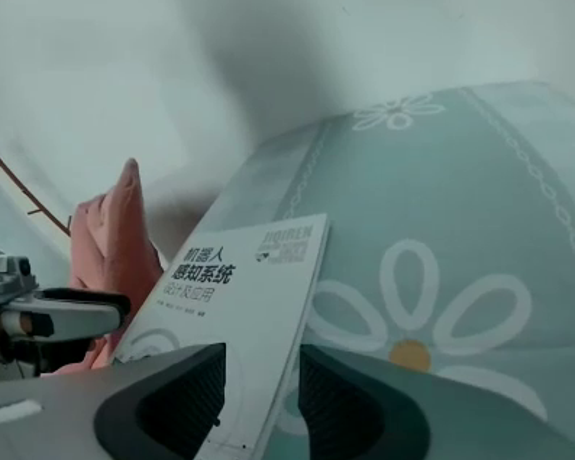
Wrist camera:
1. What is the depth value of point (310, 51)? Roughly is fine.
14 inches
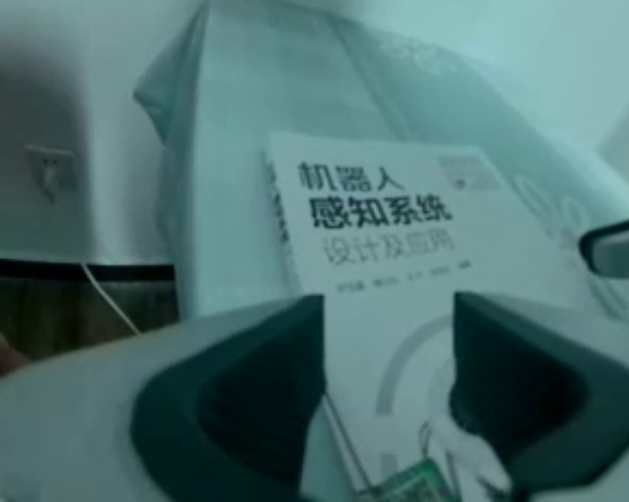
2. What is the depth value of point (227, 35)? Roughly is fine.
11 inches
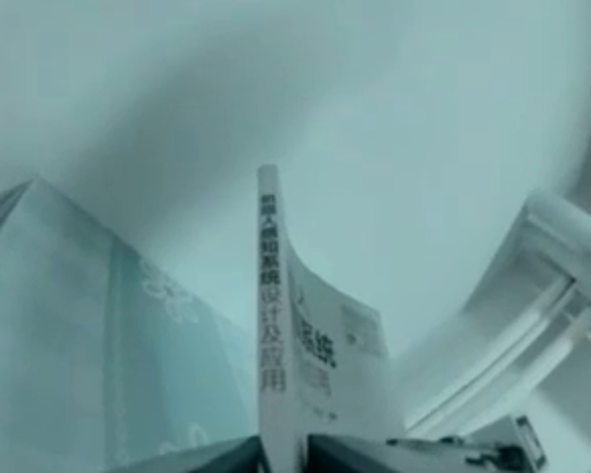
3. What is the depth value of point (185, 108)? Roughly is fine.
20 inches
